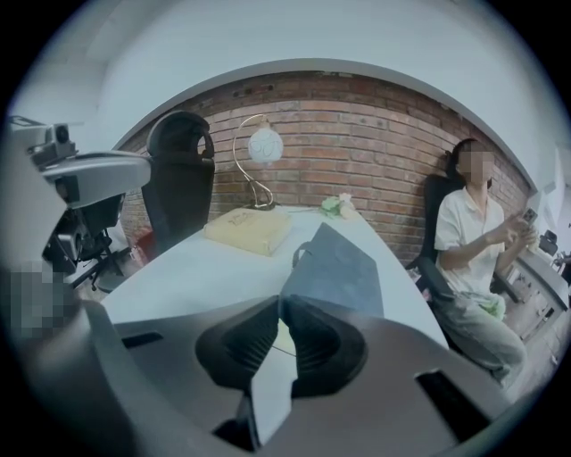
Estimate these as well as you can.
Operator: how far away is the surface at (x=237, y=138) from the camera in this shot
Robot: approx. 61.9 cm
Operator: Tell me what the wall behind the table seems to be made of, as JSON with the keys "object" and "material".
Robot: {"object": "wall behind the table", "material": "brick"}
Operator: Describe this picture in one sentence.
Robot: A wide-angle view from a gripper with dark jaws shows a white table holding a yellowish box, a dark grey flat object and a lamp with a round white globe, with a brick wall behind and a seated person in a white shirt on the right.
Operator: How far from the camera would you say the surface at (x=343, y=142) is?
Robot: approx. 54.7 cm
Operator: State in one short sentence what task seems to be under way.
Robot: The gripper seems to be handling a thin, pale object over the table, though the exact goal isn't clear.
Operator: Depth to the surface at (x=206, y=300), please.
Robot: approx. 18.8 cm
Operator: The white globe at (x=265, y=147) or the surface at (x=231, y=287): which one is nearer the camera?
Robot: the surface at (x=231, y=287)
